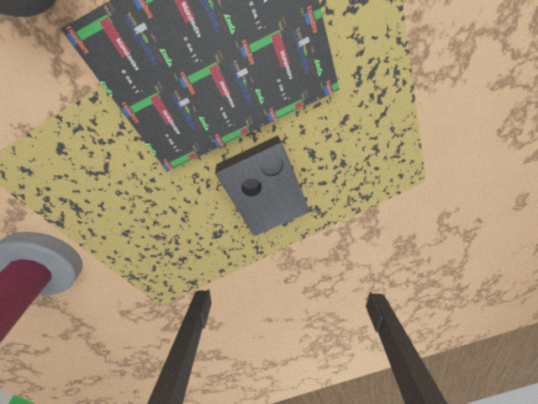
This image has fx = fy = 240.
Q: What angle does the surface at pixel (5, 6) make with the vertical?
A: 25°
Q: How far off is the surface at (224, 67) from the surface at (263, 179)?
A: 10.9 cm
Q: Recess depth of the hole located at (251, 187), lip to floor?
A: 1.8 cm
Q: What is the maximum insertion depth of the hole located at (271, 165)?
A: 0.5 cm
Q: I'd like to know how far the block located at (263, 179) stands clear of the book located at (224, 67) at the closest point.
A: 1.8 cm
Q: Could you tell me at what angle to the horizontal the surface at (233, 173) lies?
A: 0°
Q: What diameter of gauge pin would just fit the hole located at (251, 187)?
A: 2.2 cm
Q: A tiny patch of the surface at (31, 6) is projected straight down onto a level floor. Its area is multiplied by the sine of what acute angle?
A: 11°
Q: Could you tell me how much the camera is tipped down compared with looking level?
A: 58°
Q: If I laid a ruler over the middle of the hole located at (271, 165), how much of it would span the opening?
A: 2.5 cm
